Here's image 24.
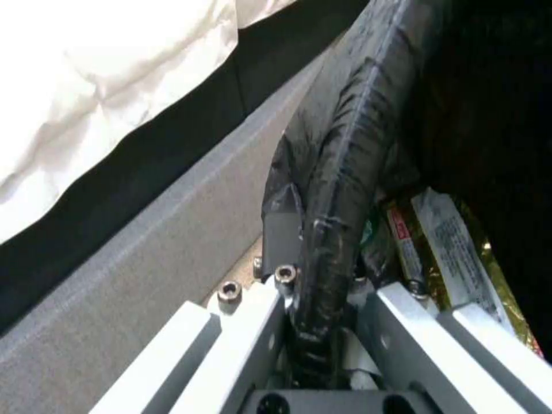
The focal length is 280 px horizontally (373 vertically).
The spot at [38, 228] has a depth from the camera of 12.3 inches.
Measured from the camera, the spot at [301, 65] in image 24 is 27.5 inches away.
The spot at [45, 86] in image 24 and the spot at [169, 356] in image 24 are 12.0 inches apart.
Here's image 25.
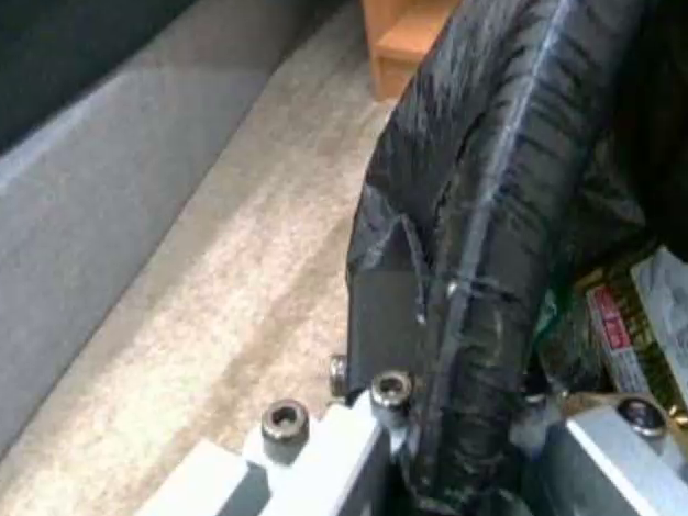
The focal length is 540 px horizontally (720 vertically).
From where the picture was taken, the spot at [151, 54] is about 25.0 inches away.
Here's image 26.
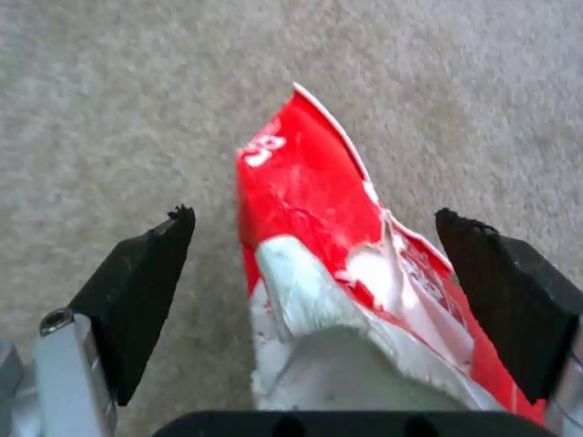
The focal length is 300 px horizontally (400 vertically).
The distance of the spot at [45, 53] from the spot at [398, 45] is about 8.2 inches.
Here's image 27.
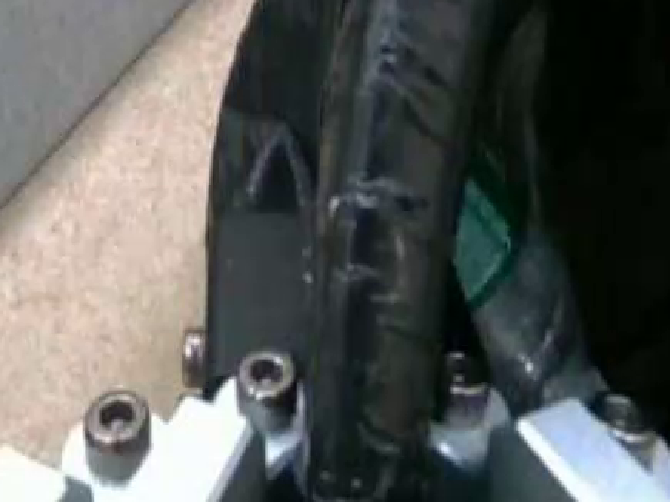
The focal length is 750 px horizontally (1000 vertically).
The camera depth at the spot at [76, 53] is 18.8 inches.
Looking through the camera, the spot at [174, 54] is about 21.1 inches away.
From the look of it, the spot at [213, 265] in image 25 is 25.8 inches from the camera.
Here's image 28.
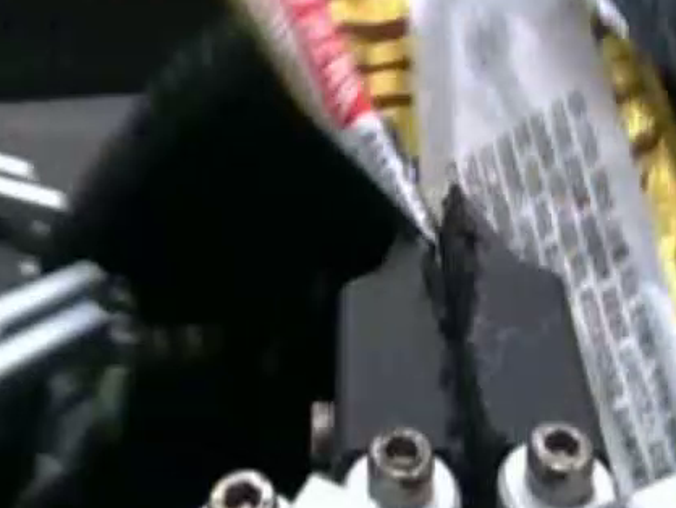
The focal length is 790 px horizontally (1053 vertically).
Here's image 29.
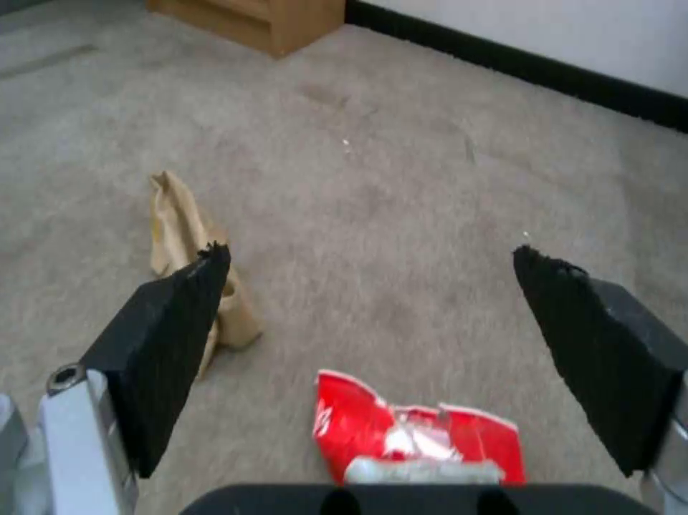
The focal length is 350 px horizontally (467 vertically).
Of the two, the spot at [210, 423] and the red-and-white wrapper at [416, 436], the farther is the spot at [210, 423].
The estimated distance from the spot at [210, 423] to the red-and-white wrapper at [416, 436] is 6.3 inches.
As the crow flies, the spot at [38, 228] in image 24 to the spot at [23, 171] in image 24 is 2.3 inches.
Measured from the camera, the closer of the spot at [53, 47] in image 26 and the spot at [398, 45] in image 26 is the spot at [53, 47] in image 26.
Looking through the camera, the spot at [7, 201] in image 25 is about 19.8 inches away.
